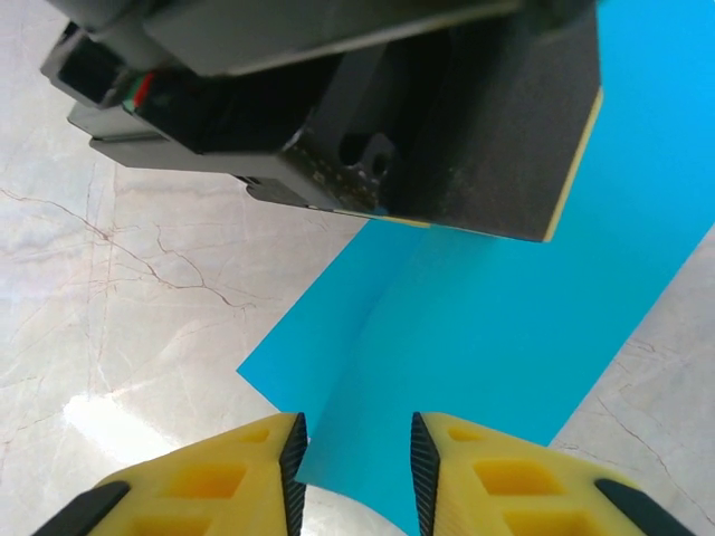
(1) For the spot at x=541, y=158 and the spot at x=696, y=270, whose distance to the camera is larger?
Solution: The spot at x=696, y=270.
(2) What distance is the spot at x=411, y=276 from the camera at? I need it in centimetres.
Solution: Approx. 15.7 centimeters.
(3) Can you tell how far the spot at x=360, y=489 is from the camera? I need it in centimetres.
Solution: Approx. 14.6 centimeters.
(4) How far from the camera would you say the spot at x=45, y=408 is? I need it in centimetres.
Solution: Approx. 14.8 centimeters.
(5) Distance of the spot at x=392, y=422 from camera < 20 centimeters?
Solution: Yep.
